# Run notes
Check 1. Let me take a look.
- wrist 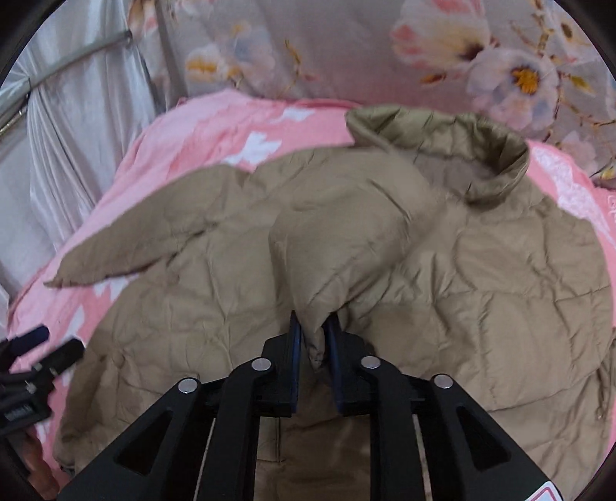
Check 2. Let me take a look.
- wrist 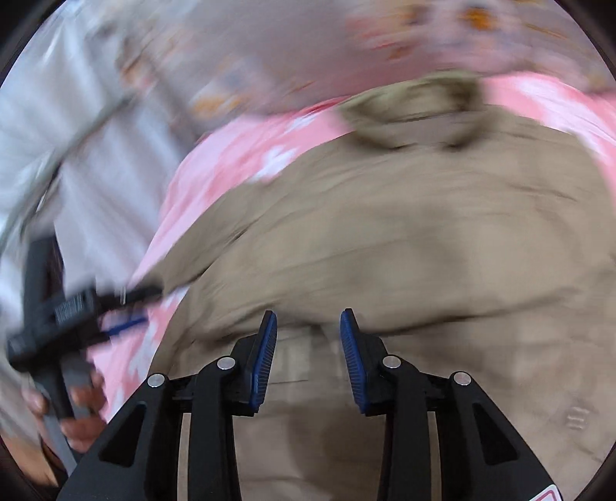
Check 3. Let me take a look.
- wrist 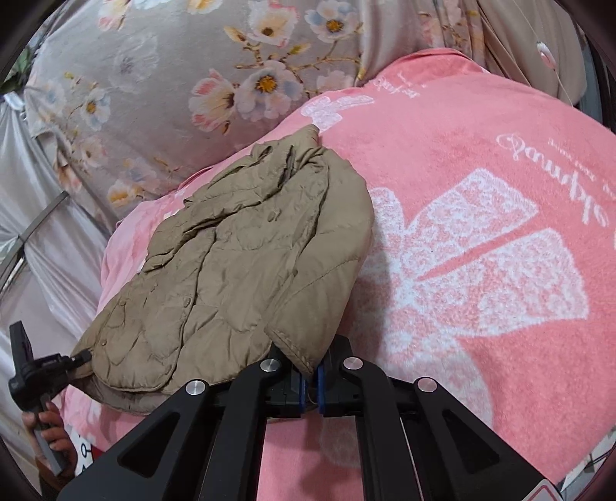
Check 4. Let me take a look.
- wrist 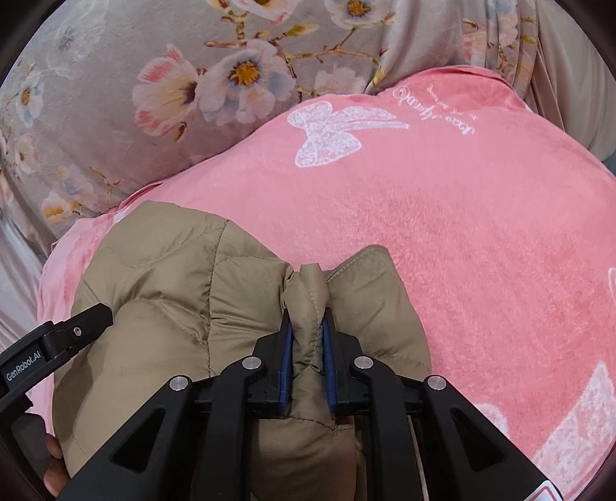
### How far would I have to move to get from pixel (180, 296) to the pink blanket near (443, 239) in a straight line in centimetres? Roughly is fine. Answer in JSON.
{"estimate_cm": 20}

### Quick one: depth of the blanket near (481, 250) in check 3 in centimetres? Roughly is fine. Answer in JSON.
{"estimate_cm": 15}

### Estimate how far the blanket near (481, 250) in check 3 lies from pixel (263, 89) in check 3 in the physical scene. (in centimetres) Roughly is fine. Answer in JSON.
{"estimate_cm": 77}

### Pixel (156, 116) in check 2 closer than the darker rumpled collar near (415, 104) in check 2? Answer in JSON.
{"estimate": false}

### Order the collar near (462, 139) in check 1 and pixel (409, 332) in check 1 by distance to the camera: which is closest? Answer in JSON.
{"estimate": "pixel (409, 332) in check 1"}

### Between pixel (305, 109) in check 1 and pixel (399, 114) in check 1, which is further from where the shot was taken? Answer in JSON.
{"estimate": "pixel (305, 109) in check 1"}

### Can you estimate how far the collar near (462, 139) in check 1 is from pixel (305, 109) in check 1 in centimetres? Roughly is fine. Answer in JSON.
{"estimate_cm": 36}

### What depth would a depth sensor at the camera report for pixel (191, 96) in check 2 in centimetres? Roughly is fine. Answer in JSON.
{"estimate_cm": 55}

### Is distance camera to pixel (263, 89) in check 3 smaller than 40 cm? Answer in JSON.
{"estimate": false}

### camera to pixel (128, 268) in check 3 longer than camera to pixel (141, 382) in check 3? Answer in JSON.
{"estimate": true}

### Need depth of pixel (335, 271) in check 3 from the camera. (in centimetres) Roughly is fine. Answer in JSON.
{"estimate_cm": 13}

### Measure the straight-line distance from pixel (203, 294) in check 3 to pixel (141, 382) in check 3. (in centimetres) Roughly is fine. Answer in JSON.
{"estimate_cm": 13}

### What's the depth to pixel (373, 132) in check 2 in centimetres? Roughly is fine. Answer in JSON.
{"estimate_cm": 28}

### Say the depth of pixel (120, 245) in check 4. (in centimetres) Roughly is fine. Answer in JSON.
{"estimate_cm": 13}

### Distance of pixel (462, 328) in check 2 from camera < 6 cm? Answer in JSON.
{"estimate": false}

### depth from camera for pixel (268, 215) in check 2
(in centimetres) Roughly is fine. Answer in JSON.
{"estimate_cm": 32}

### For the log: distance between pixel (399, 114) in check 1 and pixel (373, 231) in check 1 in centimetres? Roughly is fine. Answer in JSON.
{"estimate_cm": 25}

